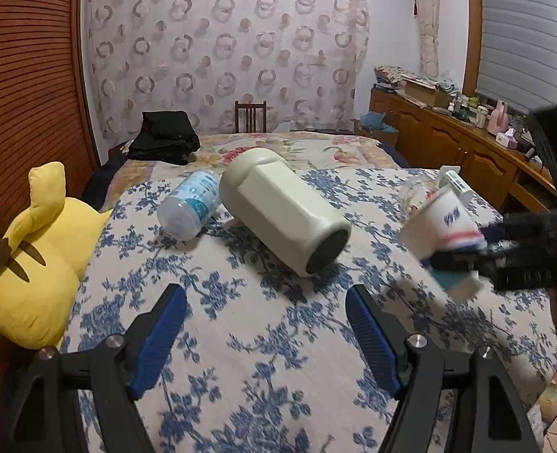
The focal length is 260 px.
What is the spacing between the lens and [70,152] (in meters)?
0.77

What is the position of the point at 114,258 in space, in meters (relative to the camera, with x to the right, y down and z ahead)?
(-0.188, 0.038, 0.255)

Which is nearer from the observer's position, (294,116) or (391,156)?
(391,156)

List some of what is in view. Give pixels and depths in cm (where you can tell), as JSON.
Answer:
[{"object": "floral cloth", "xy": [252, 345], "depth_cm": 19.5}, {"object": "plastic bottle", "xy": [191, 205], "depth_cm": 26.7}, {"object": "yellow plush toy", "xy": [31, 251]}, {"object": "pale green container", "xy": [283, 215], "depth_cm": 23.3}]

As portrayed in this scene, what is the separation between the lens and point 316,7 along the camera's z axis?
1489 millimetres

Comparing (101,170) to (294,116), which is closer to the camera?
(101,170)

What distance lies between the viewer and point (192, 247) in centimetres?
28.2

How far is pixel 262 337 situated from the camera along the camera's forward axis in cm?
20.1

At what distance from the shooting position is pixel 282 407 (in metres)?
0.15

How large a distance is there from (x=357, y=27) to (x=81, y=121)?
210.9cm

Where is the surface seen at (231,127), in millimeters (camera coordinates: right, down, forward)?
(-381, -810, 1995)

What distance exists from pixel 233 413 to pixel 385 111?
7.558 ft

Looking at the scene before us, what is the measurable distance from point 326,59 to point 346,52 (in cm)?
19.7

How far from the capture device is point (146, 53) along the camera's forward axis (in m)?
1.45

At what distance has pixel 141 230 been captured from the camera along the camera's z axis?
298 mm

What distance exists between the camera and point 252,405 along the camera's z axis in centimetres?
15.4

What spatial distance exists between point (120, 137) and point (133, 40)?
0.82 meters

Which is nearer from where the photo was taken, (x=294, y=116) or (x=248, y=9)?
(x=248, y=9)
